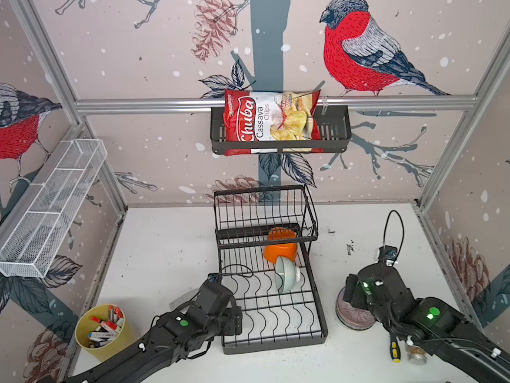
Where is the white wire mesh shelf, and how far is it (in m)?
(68, 178), 0.874 m
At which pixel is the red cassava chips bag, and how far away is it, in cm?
(248, 115), 88.7 cm
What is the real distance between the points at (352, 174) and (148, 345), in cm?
94.0
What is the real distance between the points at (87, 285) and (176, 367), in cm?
44.2
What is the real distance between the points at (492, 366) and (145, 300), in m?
0.86
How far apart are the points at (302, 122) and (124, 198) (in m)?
0.77
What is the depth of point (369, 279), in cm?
56.7
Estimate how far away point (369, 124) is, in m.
1.03
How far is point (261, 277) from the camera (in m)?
1.00
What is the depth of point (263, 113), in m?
0.89
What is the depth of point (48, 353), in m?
0.85
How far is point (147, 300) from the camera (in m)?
0.98
